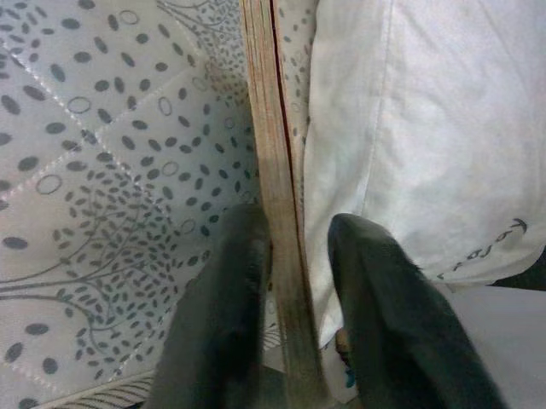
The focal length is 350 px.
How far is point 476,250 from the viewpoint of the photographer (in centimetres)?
30.1

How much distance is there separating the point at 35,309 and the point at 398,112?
245 millimetres

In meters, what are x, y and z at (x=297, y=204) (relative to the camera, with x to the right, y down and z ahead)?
(0.006, 0.000, 0.105)

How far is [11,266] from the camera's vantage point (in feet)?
0.467

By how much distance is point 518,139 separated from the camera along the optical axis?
0.256 metres

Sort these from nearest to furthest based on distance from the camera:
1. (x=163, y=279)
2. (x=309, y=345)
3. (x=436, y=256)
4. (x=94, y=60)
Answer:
(x=309, y=345)
(x=94, y=60)
(x=163, y=279)
(x=436, y=256)

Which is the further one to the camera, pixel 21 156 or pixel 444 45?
pixel 444 45

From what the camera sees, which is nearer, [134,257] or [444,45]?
[134,257]

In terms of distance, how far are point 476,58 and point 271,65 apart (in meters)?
0.197

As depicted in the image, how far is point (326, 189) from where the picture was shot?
290 millimetres

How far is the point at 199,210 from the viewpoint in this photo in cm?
20.4

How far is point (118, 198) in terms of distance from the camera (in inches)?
6.70

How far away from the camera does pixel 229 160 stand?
221 millimetres

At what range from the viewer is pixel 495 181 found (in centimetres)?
25.7

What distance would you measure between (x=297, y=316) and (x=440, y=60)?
0.220 m

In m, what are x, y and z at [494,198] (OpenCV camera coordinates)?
(0.166, -0.004, 0.264)

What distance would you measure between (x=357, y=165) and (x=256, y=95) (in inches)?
6.92

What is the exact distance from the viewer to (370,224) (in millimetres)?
93

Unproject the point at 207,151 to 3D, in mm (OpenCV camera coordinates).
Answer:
(-42, -32, 210)

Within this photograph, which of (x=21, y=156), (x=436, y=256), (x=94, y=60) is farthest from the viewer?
(x=436, y=256)

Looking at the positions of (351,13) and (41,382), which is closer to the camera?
(41,382)

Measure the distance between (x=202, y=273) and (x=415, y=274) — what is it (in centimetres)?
4.3

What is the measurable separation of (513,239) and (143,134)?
345 mm
